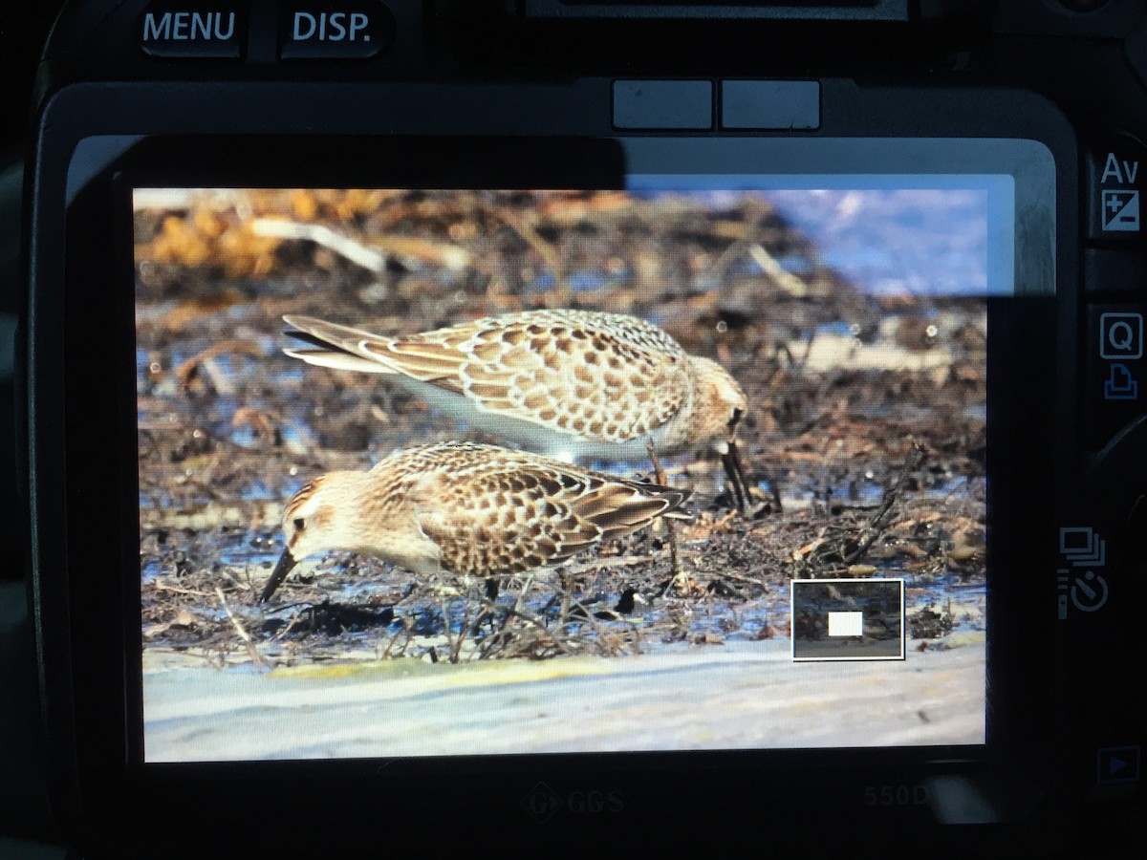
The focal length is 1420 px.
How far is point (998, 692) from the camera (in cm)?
10.8
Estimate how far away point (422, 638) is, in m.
0.105
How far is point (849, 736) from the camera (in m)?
0.107
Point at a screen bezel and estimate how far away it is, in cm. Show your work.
Position in the image: (348, 172)
Endpoints: (65, 392), (1036, 488)
Span in pixels = √((1036 − 65)² + (488 − 392)²) = 976 px
Physical span ≈ 7.1 cm
Depth = focal length × physical span / span in pixels = 1420 × 7.1 / 976 = 10.3 cm
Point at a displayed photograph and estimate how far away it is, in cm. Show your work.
Position in the image: (560, 465)
Endpoints: (140, 480), (980, 459)
Span in pixels = √((980 − 140)² + (480 − 459)²) = 840 px
Physical span ≈ 6.2 cm
Depth = focal length × physical span / span in pixels = 1420 × 6.2 / 840 = 10.5 cm
